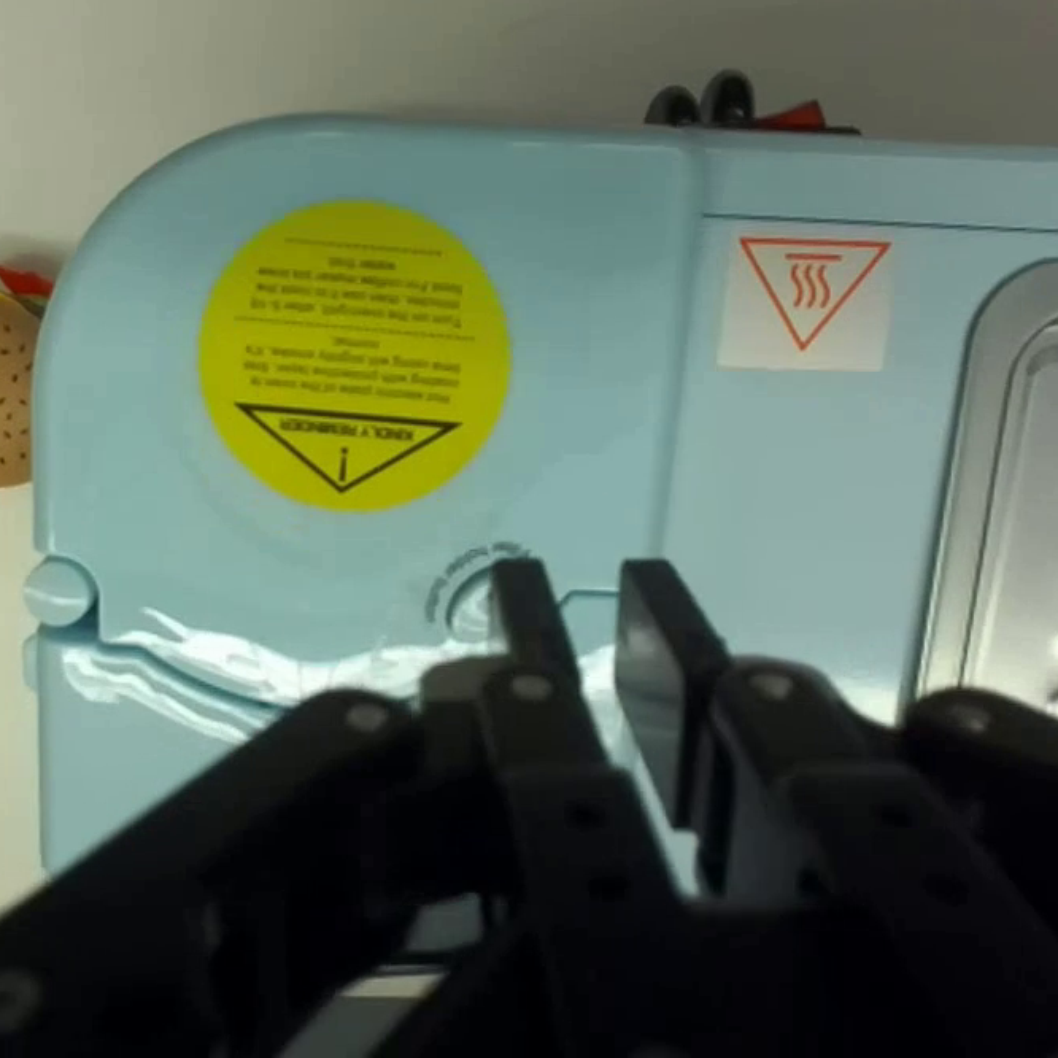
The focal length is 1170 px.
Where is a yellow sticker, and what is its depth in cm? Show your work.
Position in the image: (356, 332)
Edges: (199, 355), (509, 355)
Span in pixels = 509 − 199 = 310 px
Actual span ≈ 6.4 cm
Depth = focal length × actual span ÷ span in pixels = 1170 × 6.4 ÷ 310 = 24.2 cm
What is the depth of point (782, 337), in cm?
24.5
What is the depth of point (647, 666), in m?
0.154
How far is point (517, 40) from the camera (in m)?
0.419
